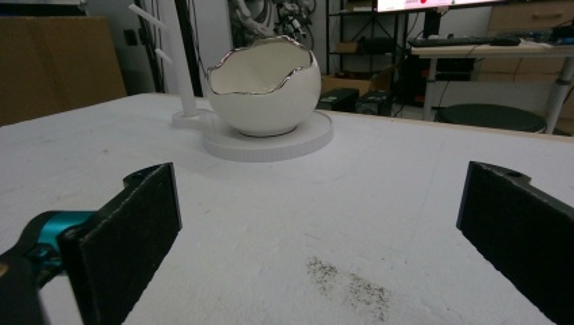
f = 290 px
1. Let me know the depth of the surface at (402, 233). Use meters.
About 0.197 m
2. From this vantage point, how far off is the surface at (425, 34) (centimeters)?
About 155.0 cm
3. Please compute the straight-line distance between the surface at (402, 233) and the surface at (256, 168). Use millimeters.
About 156 mm
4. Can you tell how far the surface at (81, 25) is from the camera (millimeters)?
About 1688 mm
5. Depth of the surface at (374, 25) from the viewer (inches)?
About 116.4 in
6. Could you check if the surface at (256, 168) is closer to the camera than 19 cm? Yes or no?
No
